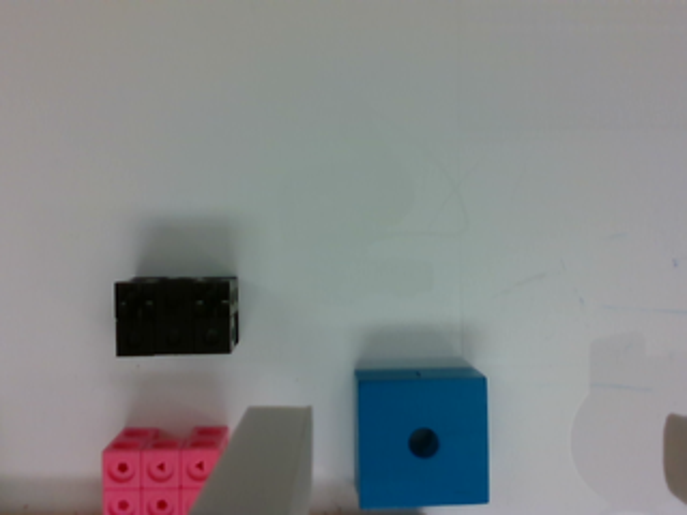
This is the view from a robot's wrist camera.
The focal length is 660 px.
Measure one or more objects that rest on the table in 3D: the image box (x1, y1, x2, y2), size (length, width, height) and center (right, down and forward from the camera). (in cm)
- pink block: [191, 425, 230, 446]; [2.1, 0.5, 1.7]; [-7.4, 9.8, 37.0] cm
- blue cube block: [356, 367, 489, 509]; [7.2, 6.9, 2.9]; [4.2, 9.8, 36.9] cm

